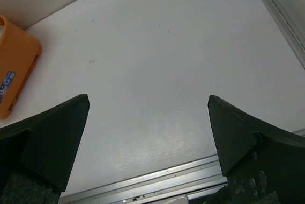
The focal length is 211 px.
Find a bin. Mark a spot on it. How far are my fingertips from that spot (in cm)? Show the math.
Where the fingertips would meet: pixel (147, 101), depth ≈ 14.9 cm
Bin: pixel (3, 75), depth ≈ 70.8 cm
Ahead = object depth - fingertip depth = 70.8 - 14.9 = 55.9 cm
Right of the fingertips ≈ -51.1 cm
Down from the fingertips ≈ -1.4 cm
Distance = √(ahead² + right² + down²) = √(55.9² + (-51.1)² + (-1.4)²) = 75.7 cm
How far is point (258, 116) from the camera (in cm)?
48.1
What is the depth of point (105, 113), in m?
0.632
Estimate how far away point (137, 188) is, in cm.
53.0
